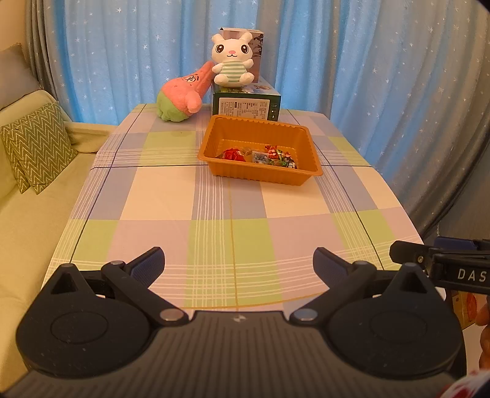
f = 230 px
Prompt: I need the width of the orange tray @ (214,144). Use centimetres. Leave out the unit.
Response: 27.2

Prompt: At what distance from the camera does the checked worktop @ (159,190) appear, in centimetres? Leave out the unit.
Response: 47.8

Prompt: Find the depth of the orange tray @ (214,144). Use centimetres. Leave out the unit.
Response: 57.5

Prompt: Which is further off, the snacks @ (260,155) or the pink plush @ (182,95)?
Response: pink plush

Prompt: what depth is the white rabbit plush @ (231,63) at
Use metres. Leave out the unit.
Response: 0.591

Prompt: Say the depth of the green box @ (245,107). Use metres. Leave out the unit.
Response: 0.648

